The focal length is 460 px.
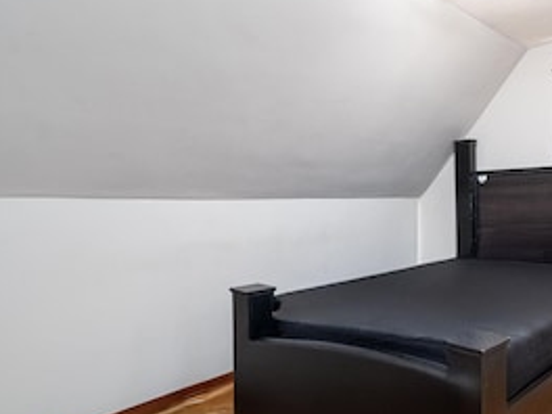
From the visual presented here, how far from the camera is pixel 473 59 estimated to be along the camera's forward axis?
9.88 ft

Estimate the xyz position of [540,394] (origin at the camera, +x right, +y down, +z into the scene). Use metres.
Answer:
(0.95, 0.67, 1.43)

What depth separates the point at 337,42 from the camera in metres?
2.40

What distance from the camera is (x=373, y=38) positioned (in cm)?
247

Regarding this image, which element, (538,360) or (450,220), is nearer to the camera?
(538,360)

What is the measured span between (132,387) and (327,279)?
56.0 inches

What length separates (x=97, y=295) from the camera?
248cm

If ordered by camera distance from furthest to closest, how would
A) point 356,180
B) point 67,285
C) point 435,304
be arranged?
point 356,180 > point 67,285 > point 435,304

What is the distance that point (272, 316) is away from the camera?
194cm

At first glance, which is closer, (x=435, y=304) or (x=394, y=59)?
(x=435, y=304)

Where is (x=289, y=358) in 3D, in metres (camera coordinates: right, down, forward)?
(0.08, 0.57, 1.75)

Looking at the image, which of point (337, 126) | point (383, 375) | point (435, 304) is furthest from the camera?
point (337, 126)

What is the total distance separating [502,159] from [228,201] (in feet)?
7.13

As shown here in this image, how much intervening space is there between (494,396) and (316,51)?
1.84 metres

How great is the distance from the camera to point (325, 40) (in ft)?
7.73

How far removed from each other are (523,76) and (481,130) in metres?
0.54

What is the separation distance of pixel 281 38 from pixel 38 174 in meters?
1.19

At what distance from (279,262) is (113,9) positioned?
1.79 m

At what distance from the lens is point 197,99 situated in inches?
91.3

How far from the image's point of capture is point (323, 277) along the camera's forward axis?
337 cm

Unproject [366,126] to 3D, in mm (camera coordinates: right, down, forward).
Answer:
(647, -536, 2986)

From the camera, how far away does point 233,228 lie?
298 centimetres

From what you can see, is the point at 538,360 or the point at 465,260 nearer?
the point at 538,360
